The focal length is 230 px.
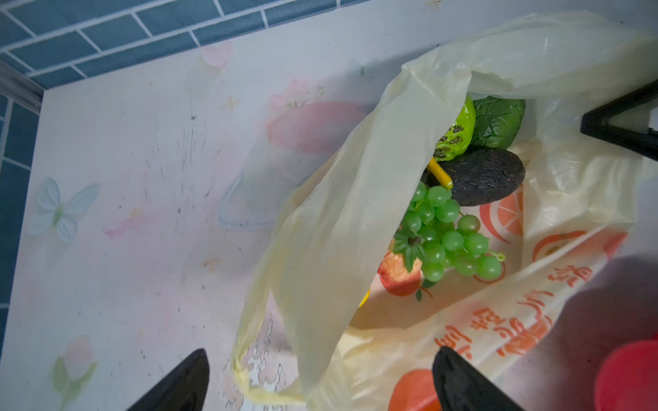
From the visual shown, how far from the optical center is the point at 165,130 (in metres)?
0.34

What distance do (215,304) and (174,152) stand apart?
210 millimetres

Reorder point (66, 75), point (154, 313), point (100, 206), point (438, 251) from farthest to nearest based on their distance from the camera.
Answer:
point (66, 75), point (100, 206), point (154, 313), point (438, 251)

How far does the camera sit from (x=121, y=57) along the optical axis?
36.9 cm

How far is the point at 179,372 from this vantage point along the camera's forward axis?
0.245ft

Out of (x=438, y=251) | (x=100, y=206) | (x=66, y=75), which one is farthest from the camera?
(x=66, y=75)

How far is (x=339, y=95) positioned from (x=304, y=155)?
0.10 meters

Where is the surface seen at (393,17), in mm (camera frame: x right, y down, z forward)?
(107, -282, 349)

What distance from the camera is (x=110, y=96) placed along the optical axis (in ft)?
1.21

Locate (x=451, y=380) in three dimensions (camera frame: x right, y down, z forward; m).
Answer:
(0.046, 0.054, 0.081)

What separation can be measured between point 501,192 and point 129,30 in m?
0.54

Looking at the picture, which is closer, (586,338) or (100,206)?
(586,338)

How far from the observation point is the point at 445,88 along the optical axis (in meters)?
0.17

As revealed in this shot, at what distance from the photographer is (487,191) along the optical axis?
0.25 metres

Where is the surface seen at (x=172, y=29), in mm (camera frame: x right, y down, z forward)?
(-231, -269, 354)

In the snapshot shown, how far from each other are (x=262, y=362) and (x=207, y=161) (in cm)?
25.0

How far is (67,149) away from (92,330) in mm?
261

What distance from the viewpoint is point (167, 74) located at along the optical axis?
14.42 inches

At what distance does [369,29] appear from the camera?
34.8 cm

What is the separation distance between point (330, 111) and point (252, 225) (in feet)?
0.59

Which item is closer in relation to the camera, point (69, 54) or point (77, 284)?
point (77, 284)

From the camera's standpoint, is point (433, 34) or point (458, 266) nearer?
point (458, 266)

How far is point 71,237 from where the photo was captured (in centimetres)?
31.3
